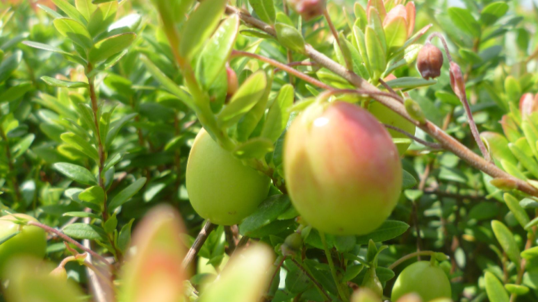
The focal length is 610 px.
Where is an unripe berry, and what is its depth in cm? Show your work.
Location: (342, 169)
Endpoints: (317, 104), (365, 233)
Size in pixels = √((365 - 317)² + (233 - 104)²) = 138 px
Real size ≈ 1.5 cm
Depth = focal length × real size / size in pixels = 610 × 1.5 / 138 = 6.6 cm
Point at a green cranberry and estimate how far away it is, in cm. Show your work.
Location: (222, 183)
Endpoints: (192, 148), (249, 214)
Size in pixels = √((249 - 192)² + (214 - 148)²) = 87 px
Real size ≈ 1.2 cm
Depth = focal length × real size / size in pixels = 610 × 1.2 / 87 = 8.4 cm
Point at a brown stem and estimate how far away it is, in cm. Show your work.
Location: (283, 68)
Endpoints: (233, 49), (333, 88)
Size in pixels = √((333 - 233)² + (88 - 49)²) = 107 px
Real size ≈ 1.4 cm
Depth = focal length × real size / size in pixels = 610 × 1.4 / 107 = 8.0 cm
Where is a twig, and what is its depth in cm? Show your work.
Location: (461, 94)
Endpoints: (436, 32), (488, 161)
Size in pixels = √((488 - 436)² + (161 - 32)²) = 139 px
Real size ≈ 2.0 cm
Depth = focal length × real size / size in pixels = 610 × 2.0 / 139 = 8.8 cm
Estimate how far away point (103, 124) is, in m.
0.11
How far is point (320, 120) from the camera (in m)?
0.07
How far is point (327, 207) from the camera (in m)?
0.07
